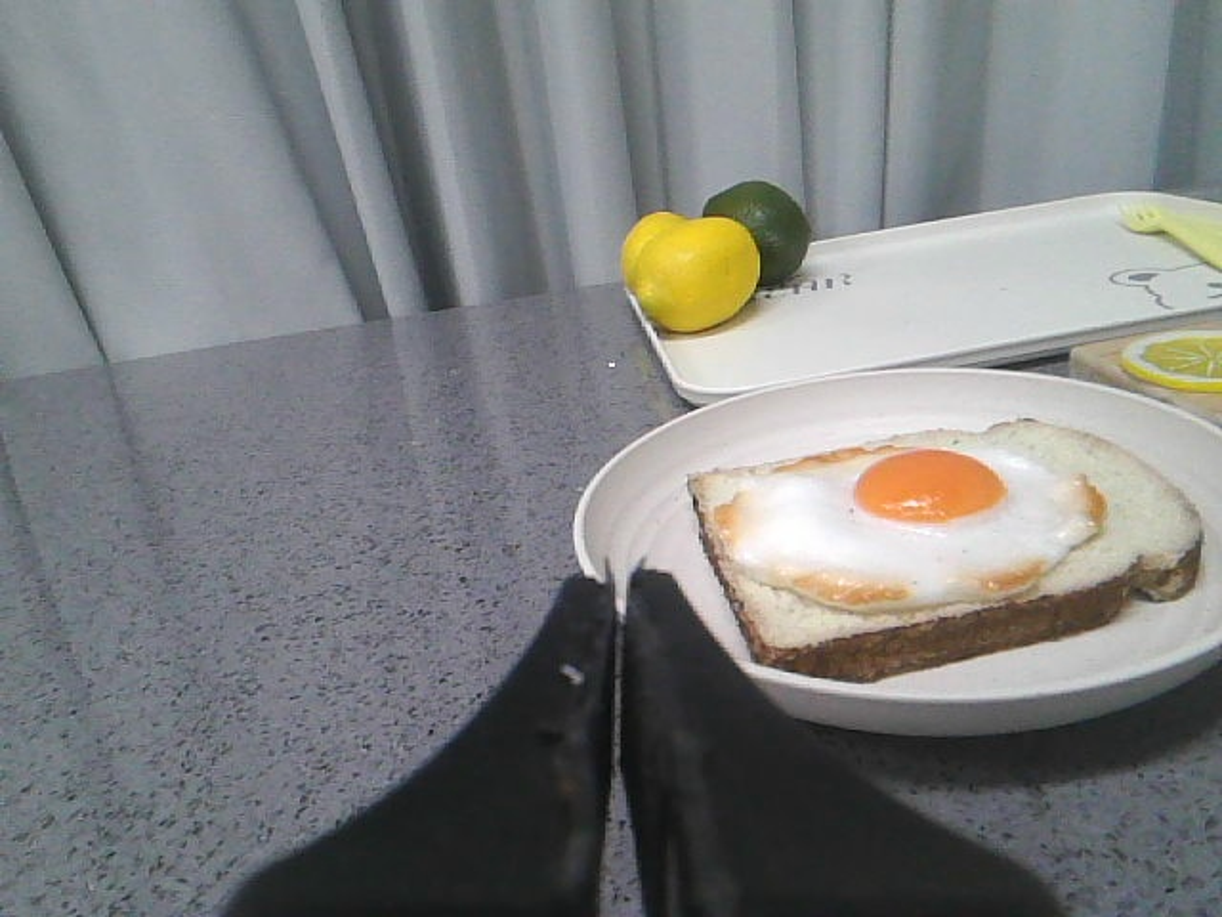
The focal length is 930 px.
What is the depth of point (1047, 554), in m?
0.248
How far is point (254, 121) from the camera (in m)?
0.642
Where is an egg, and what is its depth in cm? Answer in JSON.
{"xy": [919, 522], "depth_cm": 26.5}
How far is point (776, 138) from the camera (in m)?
0.684
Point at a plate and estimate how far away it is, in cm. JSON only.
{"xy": [631, 503], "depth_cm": 32.6}
